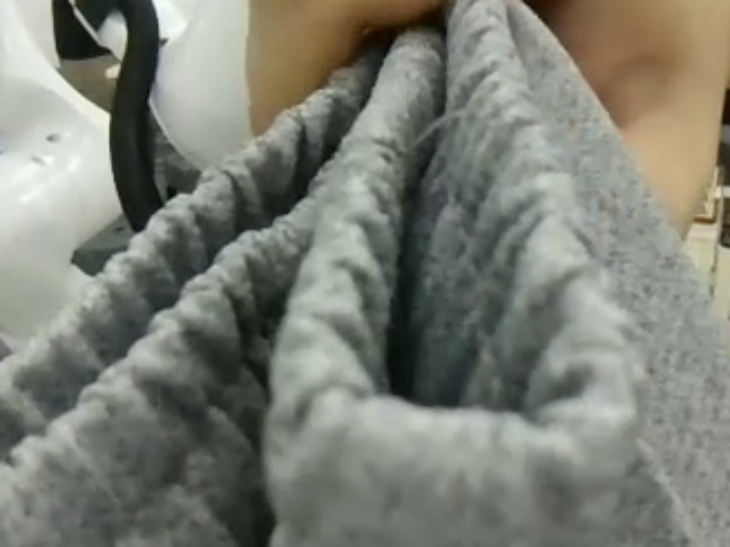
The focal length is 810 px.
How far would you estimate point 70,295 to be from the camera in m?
0.676

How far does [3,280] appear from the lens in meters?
0.614

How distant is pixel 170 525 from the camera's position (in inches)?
3.02

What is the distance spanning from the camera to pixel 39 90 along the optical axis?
682 mm

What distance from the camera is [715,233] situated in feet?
5.435

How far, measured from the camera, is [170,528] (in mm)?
77
